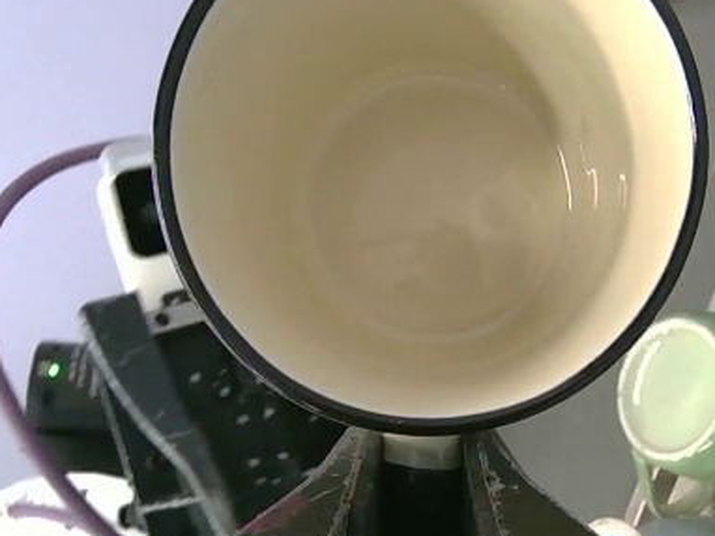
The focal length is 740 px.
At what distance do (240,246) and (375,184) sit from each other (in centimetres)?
3.5

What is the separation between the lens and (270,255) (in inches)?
5.59

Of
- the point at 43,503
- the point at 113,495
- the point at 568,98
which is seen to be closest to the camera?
the point at 568,98

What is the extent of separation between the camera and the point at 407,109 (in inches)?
6.01

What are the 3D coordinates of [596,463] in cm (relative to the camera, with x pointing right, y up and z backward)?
(17.1, -14.0, -50.0)

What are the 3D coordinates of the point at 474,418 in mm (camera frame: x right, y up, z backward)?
(19, -25, -117)

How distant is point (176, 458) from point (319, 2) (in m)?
0.170

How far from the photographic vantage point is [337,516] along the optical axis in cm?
9.1

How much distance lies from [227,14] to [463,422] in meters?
0.075

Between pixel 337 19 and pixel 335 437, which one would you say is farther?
pixel 335 437

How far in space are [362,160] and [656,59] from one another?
0.061 meters

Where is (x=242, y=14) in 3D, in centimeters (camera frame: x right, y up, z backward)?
(-1.8, 4.0, -12.4)

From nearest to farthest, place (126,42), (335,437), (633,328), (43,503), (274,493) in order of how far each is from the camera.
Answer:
(633,328) < (274,493) < (335,437) < (43,503) < (126,42)

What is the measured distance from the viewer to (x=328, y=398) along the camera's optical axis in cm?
12.0

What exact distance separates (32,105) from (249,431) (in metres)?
0.585

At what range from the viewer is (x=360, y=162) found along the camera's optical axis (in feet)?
0.506

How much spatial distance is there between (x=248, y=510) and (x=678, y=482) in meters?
0.288

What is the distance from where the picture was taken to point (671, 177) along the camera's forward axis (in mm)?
119

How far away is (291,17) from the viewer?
5.15 inches

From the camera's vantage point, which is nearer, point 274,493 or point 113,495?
point 274,493

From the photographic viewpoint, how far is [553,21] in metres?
0.132

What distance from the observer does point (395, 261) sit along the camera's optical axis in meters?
0.155

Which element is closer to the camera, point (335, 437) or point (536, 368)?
point (536, 368)
